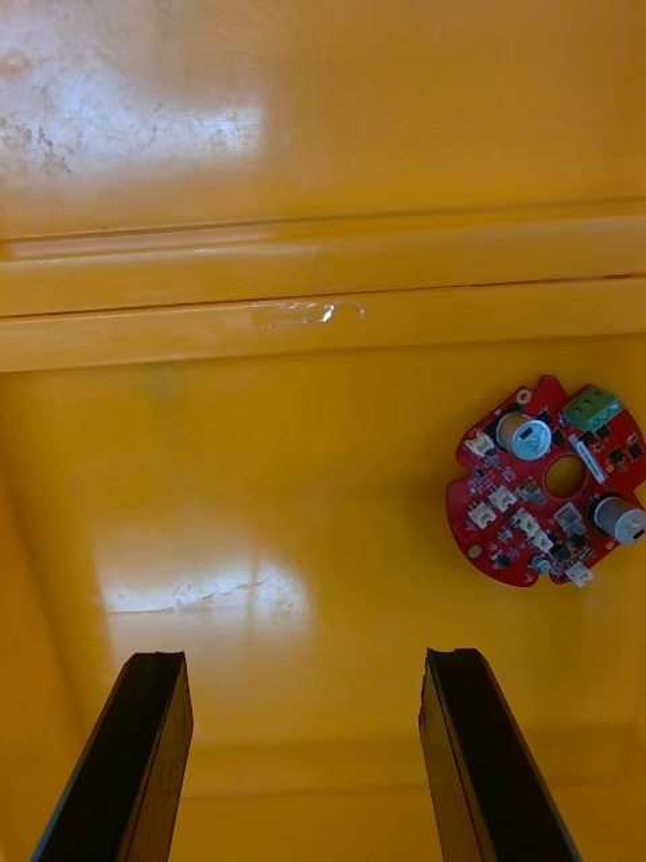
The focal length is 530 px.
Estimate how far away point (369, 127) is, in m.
0.185
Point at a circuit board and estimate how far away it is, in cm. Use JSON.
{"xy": [505, 516], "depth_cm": 22.3}
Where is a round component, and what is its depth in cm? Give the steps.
Position in the image: (525, 438)
Endpoints: (497, 429), (550, 445)
Size in the image = sqrt((550 - 497)^2 + (445 - 429)^2) = 55 px
Physical size: about 2.0 cm
Depth = focal length * physical size / size in the image = 530 * 2.0 / 55 = 19.3 cm
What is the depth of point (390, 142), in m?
0.186
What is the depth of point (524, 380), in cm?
21.6
